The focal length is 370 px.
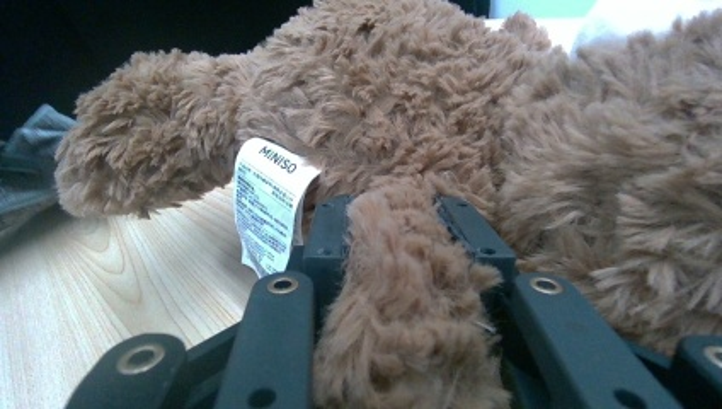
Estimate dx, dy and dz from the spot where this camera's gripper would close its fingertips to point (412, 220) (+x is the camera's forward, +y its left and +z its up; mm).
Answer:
(-25, -4, 3)

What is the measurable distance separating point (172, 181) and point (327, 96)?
9.3cm

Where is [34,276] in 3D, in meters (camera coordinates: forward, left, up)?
(0.261, 0.231, -0.052)

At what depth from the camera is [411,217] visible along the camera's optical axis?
0.290 ft

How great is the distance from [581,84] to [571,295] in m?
0.071

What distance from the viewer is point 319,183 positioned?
13.5 cm

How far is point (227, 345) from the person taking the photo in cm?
6.7

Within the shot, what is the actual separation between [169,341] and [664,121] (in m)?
0.109

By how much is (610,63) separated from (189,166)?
0.558 feet

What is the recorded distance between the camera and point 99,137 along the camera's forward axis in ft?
0.579

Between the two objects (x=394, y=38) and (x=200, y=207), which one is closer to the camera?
(x=394, y=38)

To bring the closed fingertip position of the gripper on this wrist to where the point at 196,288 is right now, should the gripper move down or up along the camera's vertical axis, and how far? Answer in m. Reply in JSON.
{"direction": "down", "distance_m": 0.043}

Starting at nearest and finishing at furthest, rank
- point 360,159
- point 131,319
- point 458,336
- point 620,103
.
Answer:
point 458,336 < point 620,103 < point 360,159 < point 131,319

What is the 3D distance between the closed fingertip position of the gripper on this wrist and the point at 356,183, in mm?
26

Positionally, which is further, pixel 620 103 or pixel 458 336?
pixel 620 103

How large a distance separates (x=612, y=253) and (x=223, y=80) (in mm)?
177

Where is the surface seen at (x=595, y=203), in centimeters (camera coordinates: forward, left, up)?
(8.9, -5.7, 0.0)

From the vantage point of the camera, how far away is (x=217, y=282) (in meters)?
0.214

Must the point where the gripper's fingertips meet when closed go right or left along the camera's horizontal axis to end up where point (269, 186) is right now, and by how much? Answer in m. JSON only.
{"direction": "left", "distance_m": 0.046}

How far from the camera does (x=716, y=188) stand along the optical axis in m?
0.072

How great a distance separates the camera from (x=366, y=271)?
0.075m

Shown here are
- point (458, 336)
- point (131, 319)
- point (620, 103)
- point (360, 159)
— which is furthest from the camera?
point (131, 319)

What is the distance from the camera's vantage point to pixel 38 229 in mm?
317

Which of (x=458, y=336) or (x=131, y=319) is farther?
(x=131, y=319)

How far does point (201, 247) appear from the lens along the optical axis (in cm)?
24.3

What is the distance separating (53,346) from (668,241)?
0.276 m

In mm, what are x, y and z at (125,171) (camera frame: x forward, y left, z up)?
(171, 109, 15)
